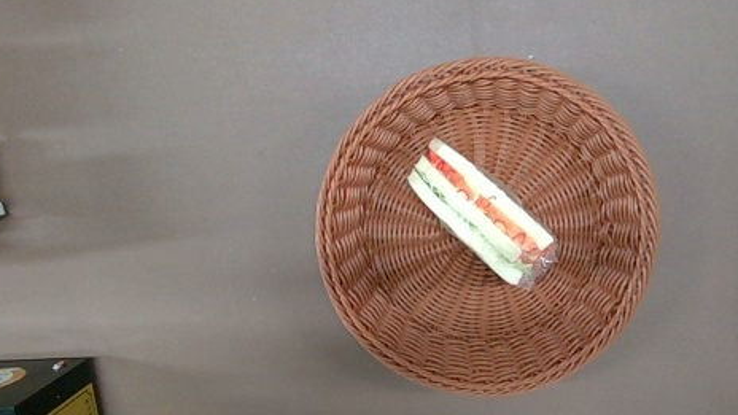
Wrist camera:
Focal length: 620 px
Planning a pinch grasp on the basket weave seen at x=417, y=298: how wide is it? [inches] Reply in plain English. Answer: The estimated width of the basket weave seen at x=417, y=298 is 11 in.
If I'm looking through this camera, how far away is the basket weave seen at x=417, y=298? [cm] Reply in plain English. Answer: Relative to the camera, the basket weave seen at x=417, y=298 sits at a depth of 59 cm.
